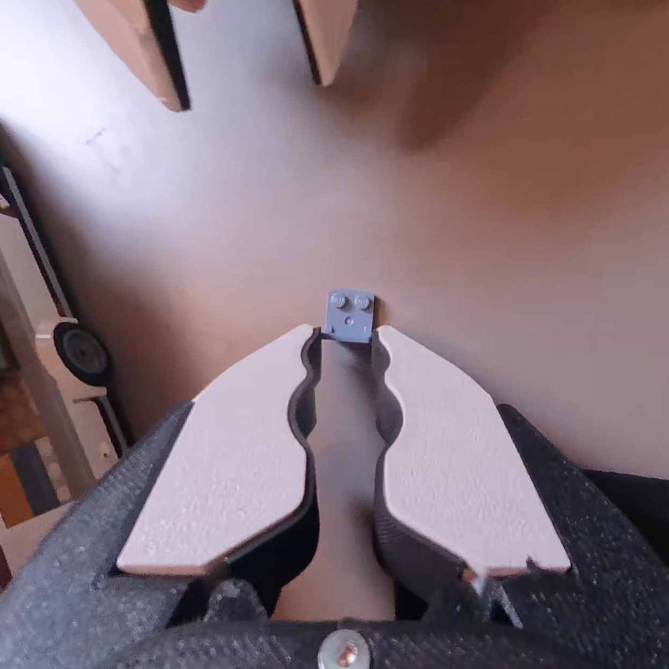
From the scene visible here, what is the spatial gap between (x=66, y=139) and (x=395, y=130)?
12.9 cm

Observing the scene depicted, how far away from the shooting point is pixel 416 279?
0.15 m

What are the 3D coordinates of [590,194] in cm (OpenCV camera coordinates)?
(8.4, -4.5, 14.1)

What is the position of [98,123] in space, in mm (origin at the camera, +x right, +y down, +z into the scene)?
(-91, -81, 178)

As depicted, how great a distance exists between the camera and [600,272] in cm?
13.9

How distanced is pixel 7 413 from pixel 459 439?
154mm

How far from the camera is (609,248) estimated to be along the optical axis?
0.456 feet

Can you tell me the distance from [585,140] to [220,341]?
142mm

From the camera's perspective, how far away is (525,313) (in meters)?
0.14

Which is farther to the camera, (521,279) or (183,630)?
(521,279)

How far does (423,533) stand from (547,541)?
0.063 ft

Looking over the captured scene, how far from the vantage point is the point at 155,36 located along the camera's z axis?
10.6 cm

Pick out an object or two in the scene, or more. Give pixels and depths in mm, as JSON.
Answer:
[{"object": "smooth grey tabletop", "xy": [558, 236], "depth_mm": 142}]

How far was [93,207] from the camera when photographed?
177mm

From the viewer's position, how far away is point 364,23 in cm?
15.9

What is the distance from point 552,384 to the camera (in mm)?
140
